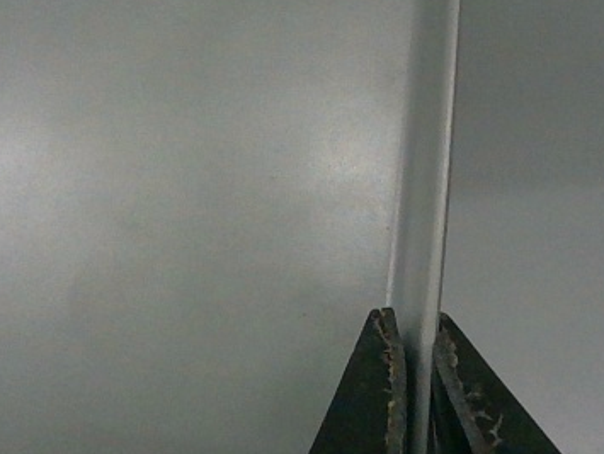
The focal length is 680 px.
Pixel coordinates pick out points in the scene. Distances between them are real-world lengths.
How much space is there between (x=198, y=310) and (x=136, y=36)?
0.06 m

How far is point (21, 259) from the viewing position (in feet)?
0.41

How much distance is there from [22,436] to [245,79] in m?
0.07

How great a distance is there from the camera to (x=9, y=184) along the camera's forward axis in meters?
0.13

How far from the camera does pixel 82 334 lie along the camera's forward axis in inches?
4.68

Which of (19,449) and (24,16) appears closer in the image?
(19,449)

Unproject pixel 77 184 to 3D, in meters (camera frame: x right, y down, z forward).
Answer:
(-0.041, -0.008, 0.128)

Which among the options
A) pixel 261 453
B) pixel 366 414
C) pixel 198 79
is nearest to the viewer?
pixel 366 414

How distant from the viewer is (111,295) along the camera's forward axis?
0.392 feet

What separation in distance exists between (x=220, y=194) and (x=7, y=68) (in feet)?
0.19

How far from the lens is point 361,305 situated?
0.11m

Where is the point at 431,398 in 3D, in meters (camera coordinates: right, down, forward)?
(0.016, 0.021, 0.083)

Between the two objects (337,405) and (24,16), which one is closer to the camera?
(337,405)

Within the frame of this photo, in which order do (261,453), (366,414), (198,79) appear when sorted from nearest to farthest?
(366,414) < (261,453) < (198,79)

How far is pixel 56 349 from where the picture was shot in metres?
0.12

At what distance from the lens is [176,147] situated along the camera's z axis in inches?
4.93

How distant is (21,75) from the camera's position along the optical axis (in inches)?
5.52

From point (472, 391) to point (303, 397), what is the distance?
0.03 metres

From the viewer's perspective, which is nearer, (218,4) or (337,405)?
(337,405)

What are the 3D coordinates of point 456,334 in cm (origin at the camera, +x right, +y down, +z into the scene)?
(2.1, 1.4, 9.1)

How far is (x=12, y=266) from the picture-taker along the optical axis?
0.415 ft
